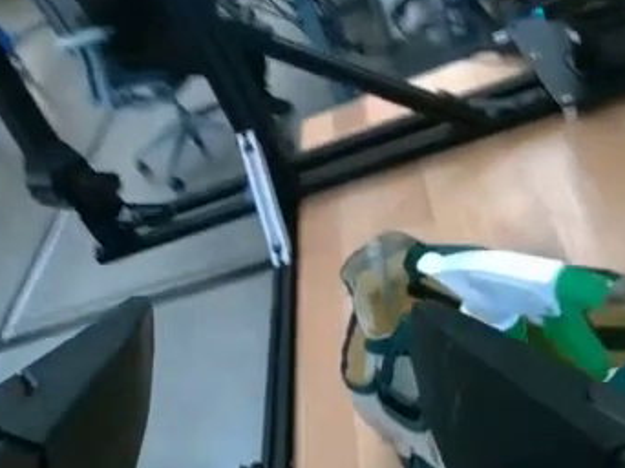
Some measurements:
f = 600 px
### how far forward must the claw go to be level with the bag seen at (624, 326)
5.0 inches

### How far vertically does the bag seen at (624, 326) sit from the gripper's forward line, in the gripper's own frame?
2.9 inches down

### gripper to the bag seen at (624, 326): go left or go right?
right

